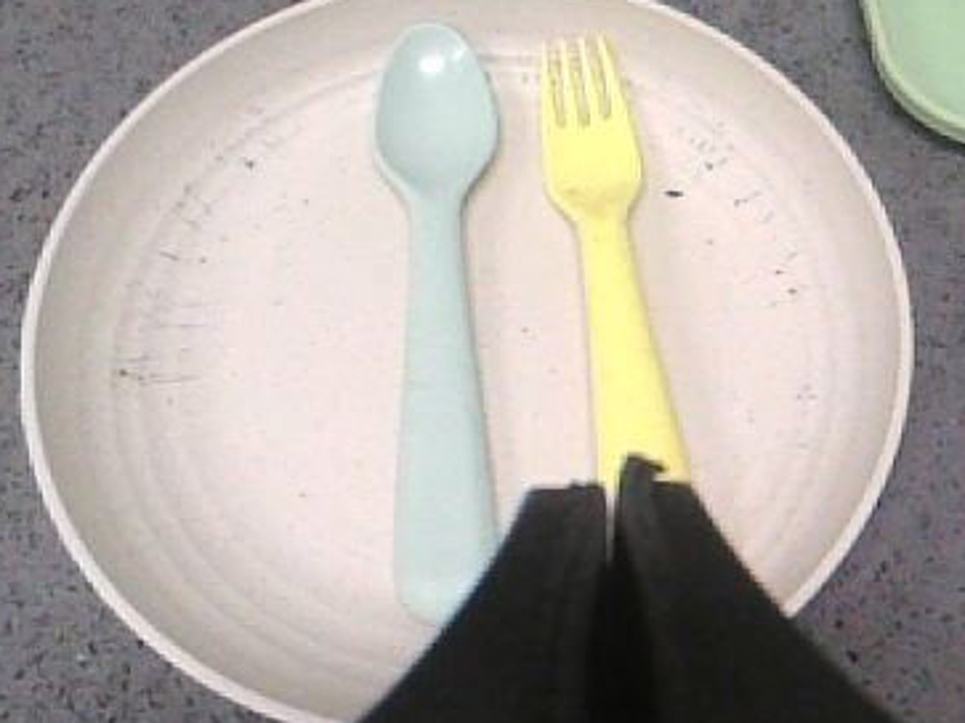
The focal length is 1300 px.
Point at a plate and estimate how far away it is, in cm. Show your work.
Position in the image: (214, 333)
Edge pixels: (31, 444), (883, 215)
Span in pixels = √((883 − 31)² + (444 − 215)²) = 882 px
Actual span ≈ 19.6 cm
Depth = focal length × actual span / span in pixels = 1300 × 19.6 / 882 = 28.9 cm
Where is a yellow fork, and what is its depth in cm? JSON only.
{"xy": [591, 152], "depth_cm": 34.0}
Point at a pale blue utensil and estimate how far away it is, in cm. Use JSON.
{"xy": [437, 120], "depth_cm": 34.0}
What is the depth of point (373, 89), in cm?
35.2
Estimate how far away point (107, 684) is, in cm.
27.5
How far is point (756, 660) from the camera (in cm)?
8.6
